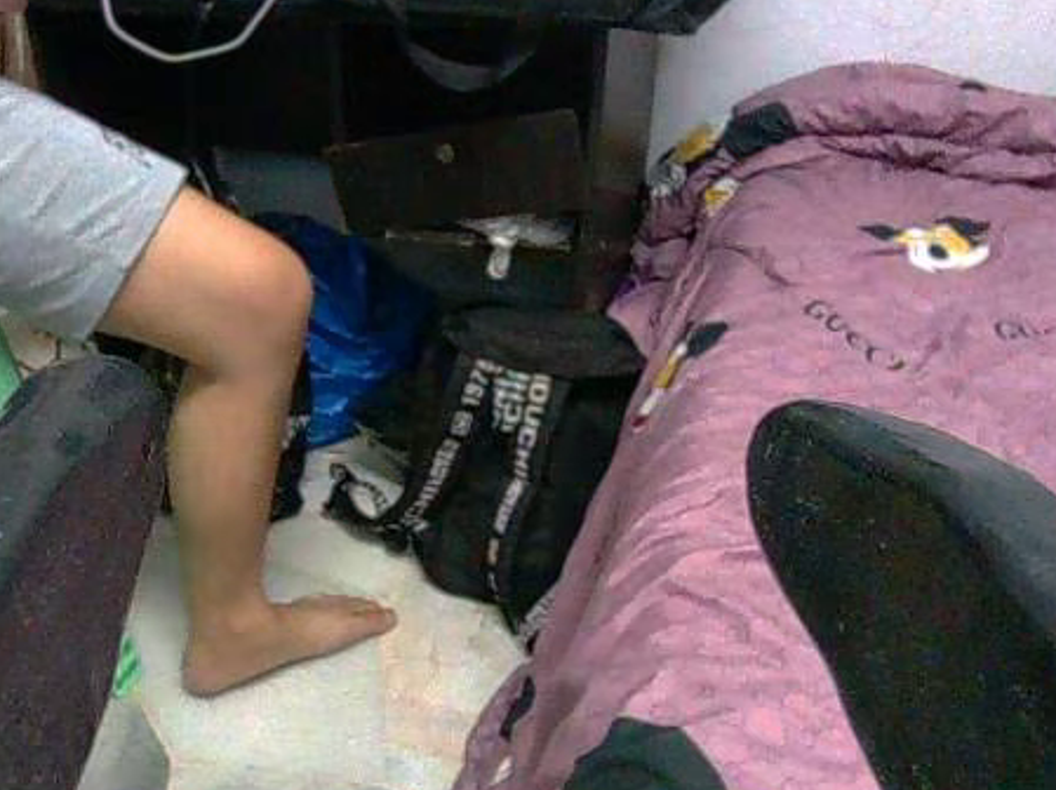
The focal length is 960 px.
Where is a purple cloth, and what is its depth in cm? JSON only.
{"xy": [1024, 356], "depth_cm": 81.1}
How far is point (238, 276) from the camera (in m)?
0.84
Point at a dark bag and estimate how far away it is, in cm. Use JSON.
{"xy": [523, 398], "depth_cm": 109.0}
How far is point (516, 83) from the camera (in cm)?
101.8
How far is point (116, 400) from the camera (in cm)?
8.8
